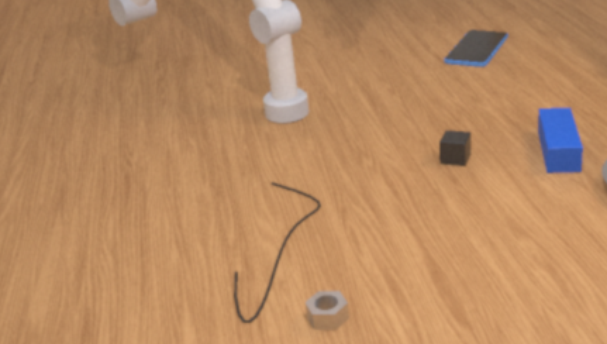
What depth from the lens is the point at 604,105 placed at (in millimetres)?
1235

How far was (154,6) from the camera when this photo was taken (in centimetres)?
140.1

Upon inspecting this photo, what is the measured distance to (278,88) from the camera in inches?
50.36

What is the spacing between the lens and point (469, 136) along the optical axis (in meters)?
1.119

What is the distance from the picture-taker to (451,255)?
937 millimetres

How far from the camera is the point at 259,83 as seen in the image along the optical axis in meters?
1.446

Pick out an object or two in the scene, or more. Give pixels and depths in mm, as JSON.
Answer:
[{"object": "nut", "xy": [327, 310], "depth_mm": 844}]

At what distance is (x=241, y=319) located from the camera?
34.52 inches

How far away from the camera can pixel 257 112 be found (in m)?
1.344
